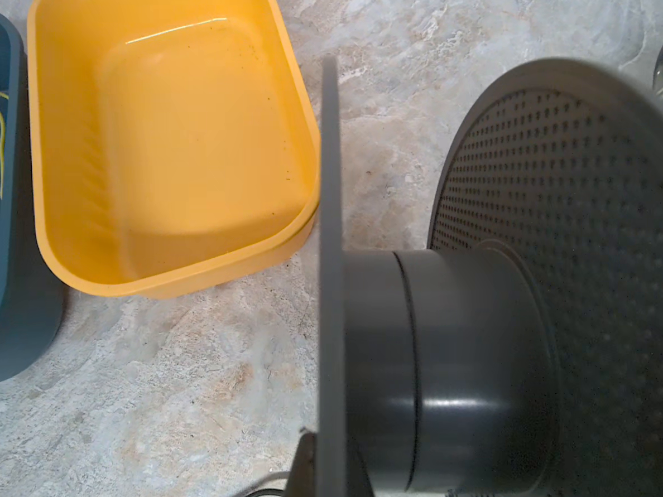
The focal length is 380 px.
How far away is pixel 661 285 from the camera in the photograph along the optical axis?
6.9 centimetres

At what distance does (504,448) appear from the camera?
0.322ft

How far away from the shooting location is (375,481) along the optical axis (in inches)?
4.13

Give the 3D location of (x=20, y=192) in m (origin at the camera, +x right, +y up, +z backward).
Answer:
(-0.180, 0.031, -0.217)

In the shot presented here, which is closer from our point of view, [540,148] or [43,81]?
[540,148]

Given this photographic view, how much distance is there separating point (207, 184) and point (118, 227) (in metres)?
0.07

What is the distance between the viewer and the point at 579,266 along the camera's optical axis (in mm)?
89

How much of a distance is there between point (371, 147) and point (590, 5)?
242 millimetres

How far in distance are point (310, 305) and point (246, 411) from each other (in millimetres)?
72

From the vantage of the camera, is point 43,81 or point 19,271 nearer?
point 19,271

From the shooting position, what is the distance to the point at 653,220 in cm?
7.1

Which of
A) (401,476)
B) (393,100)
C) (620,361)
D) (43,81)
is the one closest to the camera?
(620,361)

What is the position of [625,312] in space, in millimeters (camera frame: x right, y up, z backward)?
(59, -12, -76)

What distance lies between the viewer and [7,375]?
0.23 metres

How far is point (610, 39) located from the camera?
0.32m

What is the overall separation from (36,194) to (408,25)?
0.30 meters

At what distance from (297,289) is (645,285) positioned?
0.678 feet

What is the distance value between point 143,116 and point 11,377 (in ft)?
0.63

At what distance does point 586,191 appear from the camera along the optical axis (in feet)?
0.29

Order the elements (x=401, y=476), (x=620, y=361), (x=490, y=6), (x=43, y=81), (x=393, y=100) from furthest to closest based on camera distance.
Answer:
(x=490, y=6), (x=393, y=100), (x=43, y=81), (x=401, y=476), (x=620, y=361)

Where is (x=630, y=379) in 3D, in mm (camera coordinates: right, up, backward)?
(58, -24, -74)

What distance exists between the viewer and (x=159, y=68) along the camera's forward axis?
12.28 inches

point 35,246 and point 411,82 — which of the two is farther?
point 411,82
